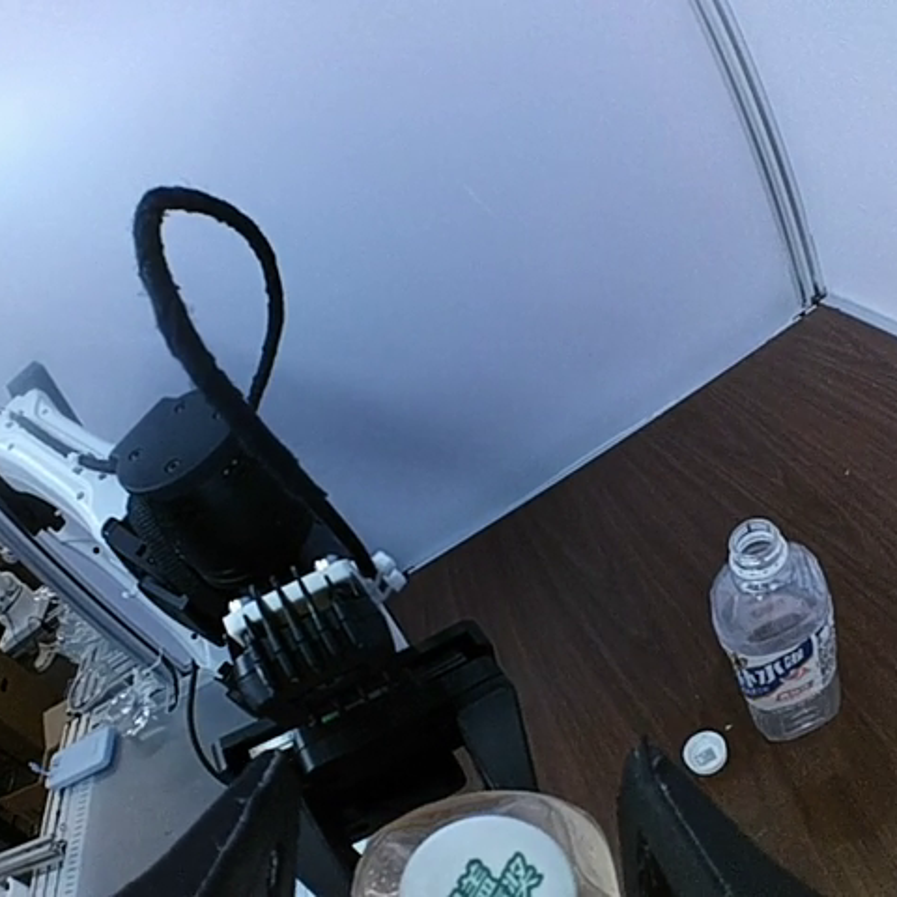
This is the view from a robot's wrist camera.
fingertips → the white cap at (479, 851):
1.2 centimeters
